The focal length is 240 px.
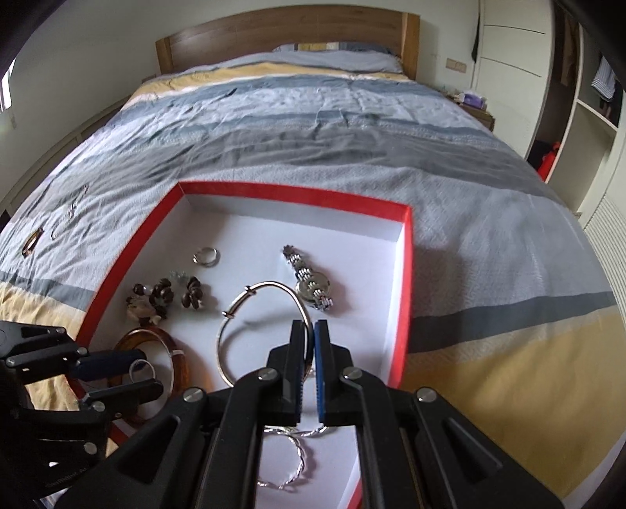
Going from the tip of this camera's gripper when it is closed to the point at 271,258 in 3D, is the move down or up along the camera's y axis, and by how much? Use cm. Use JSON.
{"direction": "up", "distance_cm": 4.0}

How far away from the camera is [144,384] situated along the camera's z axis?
0.105 m

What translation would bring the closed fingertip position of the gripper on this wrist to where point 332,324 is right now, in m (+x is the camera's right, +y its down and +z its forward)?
(0.013, 0.002, 0.020)

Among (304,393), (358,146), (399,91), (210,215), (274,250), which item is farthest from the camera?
(399,91)

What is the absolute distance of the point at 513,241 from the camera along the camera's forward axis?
179 mm

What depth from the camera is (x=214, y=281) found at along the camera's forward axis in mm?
172

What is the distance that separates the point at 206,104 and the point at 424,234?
0.744 meters

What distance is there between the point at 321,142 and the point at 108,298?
1.042 ft

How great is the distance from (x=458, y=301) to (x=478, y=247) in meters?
0.069

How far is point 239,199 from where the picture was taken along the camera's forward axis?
0.642 ft

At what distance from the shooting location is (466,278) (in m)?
0.157

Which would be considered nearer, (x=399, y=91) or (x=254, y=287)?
(x=254, y=287)

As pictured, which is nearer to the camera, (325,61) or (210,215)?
(210,215)

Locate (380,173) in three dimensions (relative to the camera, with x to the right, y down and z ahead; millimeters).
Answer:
(77, -99, 244)

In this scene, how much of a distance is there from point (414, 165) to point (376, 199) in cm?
15.7

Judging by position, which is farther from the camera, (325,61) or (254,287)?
(325,61)

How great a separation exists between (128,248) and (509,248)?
341mm

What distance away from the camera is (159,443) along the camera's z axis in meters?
0.045

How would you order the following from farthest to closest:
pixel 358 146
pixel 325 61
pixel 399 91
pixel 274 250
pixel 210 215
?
pixel 325 61
pixel 399 91
pixel 358 146
pixel 210 215
pixel 274 250

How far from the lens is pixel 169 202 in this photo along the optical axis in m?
0.189

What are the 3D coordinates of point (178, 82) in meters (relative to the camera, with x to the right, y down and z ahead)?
(-0.759, -1.047, 0.933)

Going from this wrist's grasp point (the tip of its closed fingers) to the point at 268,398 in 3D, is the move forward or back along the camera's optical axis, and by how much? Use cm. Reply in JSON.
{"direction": "back", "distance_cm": 5.8}

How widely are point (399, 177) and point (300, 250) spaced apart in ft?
0.478

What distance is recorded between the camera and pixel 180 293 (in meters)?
0.165

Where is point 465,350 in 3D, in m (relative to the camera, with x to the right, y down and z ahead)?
(0.100, 0.055, 0.123)

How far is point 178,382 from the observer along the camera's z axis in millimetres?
121

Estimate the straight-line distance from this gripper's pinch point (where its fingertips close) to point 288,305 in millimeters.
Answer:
34
